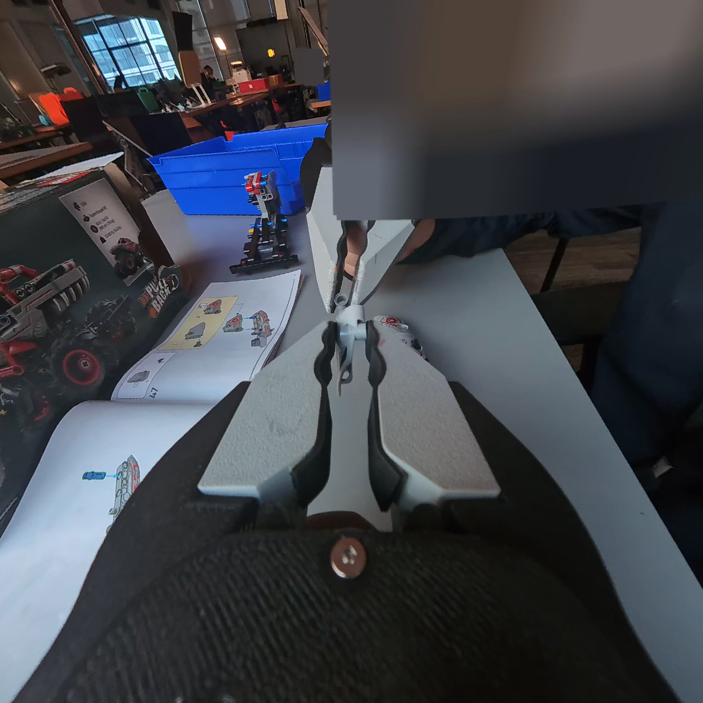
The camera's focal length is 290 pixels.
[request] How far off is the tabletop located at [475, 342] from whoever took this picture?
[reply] about 24.7cm
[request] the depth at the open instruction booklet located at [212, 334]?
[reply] about 30.1cm
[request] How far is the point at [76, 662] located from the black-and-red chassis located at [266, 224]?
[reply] about 43.9cm
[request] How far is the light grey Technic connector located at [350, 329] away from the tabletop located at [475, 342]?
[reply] about 15.5cm
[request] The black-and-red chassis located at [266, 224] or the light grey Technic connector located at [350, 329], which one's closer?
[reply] the light grey Technic connector
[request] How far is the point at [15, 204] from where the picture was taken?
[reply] about 19.7cm
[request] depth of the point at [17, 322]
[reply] about 19.0cm
